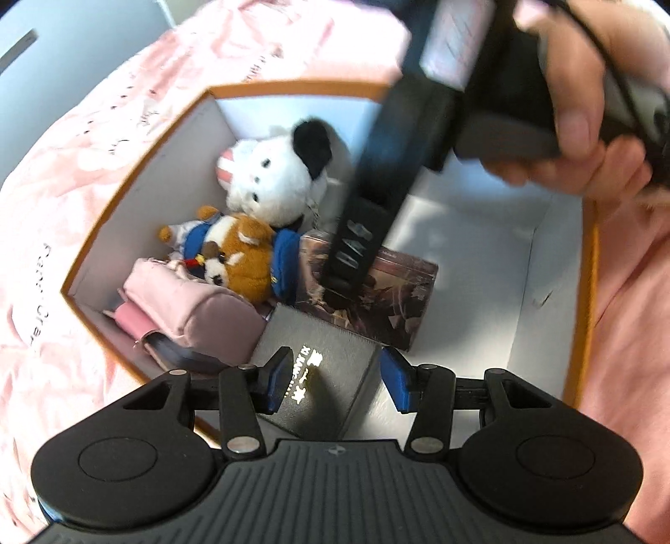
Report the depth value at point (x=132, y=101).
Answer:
around 17.1 inches
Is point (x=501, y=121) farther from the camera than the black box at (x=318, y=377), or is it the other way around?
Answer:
the black box at (x=318, y=377)
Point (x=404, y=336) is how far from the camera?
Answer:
around 7.6 inches
